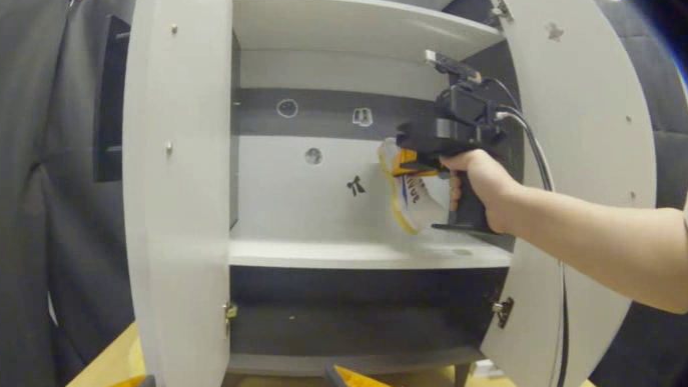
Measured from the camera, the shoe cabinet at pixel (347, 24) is 52.9 cm away.
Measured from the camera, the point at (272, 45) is 60.6 cm away.
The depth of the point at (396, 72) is 68.4 cm.
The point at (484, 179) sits 35.1 cm from the camera.
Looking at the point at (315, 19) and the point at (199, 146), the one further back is the point at (315, 19).
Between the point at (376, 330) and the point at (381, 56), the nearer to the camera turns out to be the point at (376, 330).
